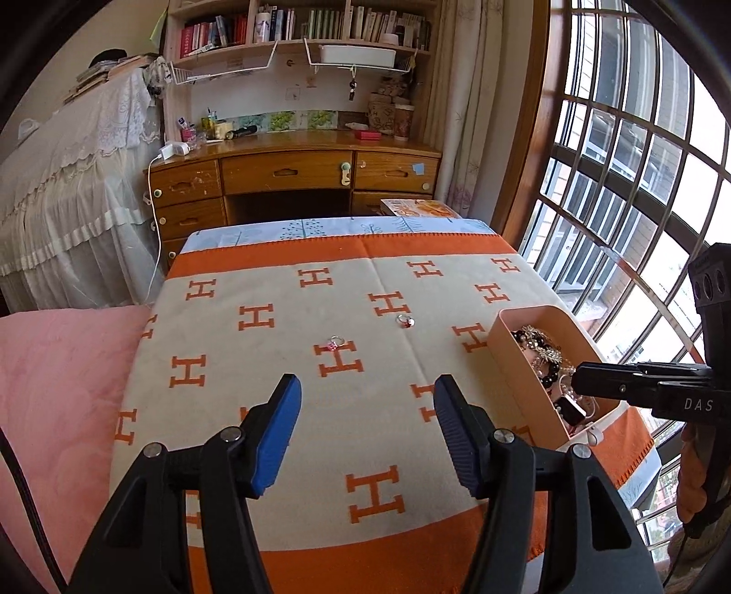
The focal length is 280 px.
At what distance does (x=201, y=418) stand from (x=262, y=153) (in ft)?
3.05

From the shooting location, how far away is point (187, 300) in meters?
0.35

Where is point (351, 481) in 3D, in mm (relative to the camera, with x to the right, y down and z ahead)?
(-10, 145, 206)

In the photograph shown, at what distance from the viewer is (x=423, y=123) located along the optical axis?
104.2 centimetres

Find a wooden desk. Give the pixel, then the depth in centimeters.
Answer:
(293, 169), 90.8 centimeters

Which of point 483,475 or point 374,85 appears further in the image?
point 374,85

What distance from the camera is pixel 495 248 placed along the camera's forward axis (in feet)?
1.72

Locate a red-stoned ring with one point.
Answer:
(405,320)

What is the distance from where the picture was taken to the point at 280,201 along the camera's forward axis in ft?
3.52

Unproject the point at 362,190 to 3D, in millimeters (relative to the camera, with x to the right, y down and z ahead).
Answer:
(-5, -457, 1009)

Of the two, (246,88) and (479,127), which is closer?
(479,127)

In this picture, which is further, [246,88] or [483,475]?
[246,88]

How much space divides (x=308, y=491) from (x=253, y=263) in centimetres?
34.1

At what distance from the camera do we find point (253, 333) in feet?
1.04

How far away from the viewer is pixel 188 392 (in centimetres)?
24.7

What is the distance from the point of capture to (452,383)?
4.25 inches

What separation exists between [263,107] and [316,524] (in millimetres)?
1597

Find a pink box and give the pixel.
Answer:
(516, 360)

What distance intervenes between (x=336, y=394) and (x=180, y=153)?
1.14 m

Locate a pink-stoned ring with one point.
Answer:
(334, 342)

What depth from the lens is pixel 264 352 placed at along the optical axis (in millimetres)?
299
